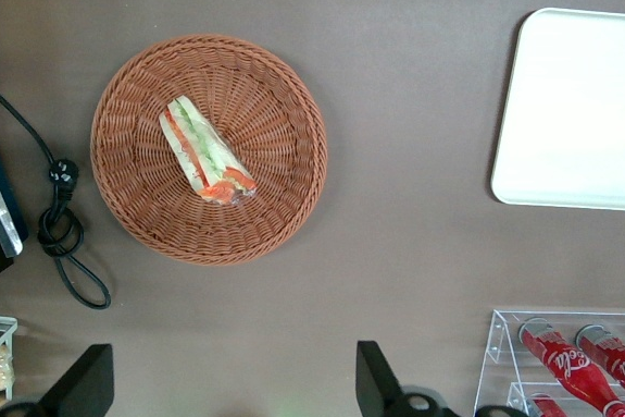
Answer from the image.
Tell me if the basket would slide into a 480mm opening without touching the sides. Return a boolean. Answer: True
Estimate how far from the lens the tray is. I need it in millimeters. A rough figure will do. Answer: 583mm
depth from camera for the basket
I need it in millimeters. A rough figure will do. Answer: 567mm
